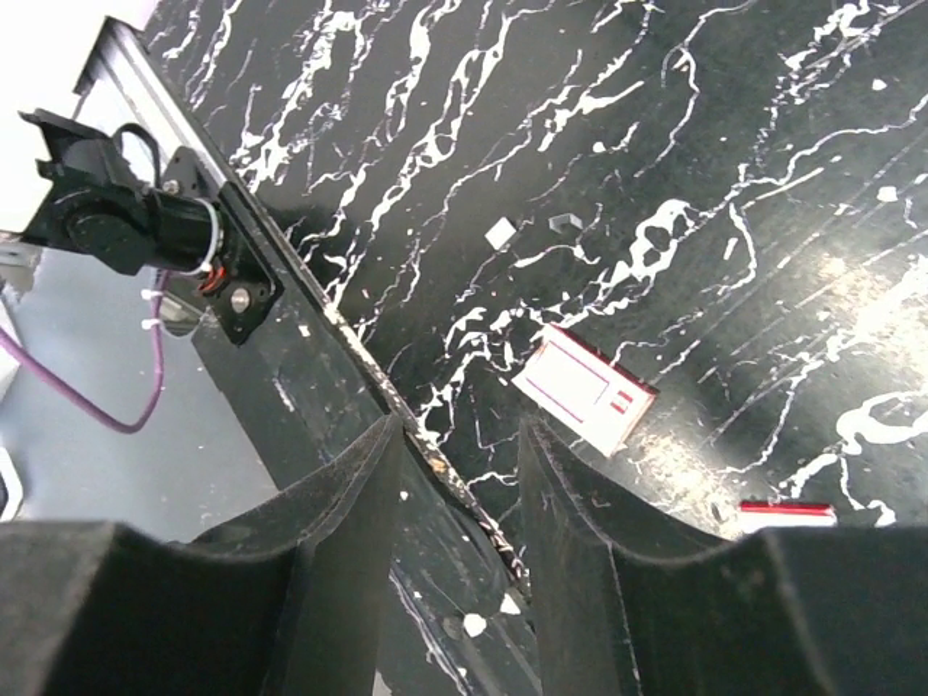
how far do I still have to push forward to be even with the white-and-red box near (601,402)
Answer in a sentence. The along-axis distance from the fingertips to the white-and-red box near (601,402) works out to 0.091 m.
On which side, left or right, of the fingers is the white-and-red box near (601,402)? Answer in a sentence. From the hand's current position, the white-and-red box near (601,402) is to the right.
